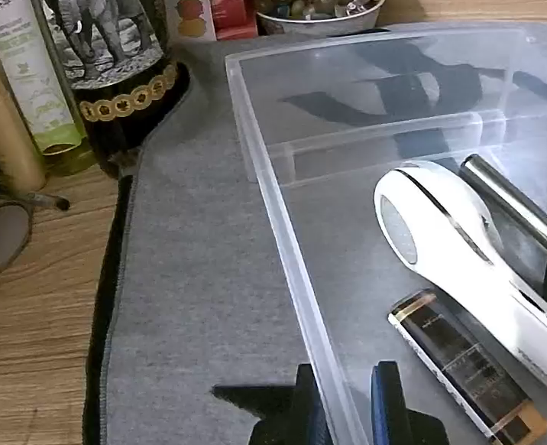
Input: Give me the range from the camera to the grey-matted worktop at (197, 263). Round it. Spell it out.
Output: nine inches
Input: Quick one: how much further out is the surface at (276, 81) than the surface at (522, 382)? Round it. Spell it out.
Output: two inches
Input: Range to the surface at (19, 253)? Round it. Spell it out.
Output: eleven inches
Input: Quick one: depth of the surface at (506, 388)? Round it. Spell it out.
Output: six inches
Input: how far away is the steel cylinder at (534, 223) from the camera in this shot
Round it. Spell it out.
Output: eight inches
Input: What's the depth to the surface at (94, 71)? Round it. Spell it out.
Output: nine inches
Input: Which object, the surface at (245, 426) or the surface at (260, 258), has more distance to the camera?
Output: the surface at (260, 258)
